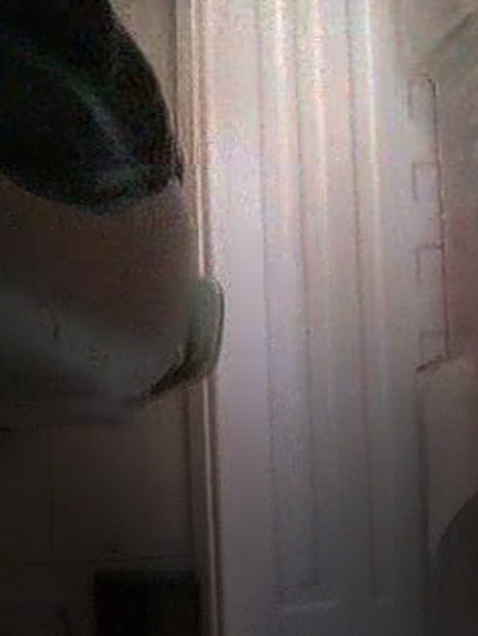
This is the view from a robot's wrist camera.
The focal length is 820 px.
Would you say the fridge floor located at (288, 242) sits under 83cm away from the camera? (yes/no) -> yes
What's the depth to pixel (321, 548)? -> approximately 44.9cm
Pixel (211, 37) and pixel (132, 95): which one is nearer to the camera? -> pixel (132, 95)
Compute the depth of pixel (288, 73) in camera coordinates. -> approximately 50.0cm
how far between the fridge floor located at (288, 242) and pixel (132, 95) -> approximately 40.0cm
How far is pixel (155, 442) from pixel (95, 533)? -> approximately 7.1cm
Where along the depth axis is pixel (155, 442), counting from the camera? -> approximately 53.2cm
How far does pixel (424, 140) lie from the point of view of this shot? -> approximately 47.3cm
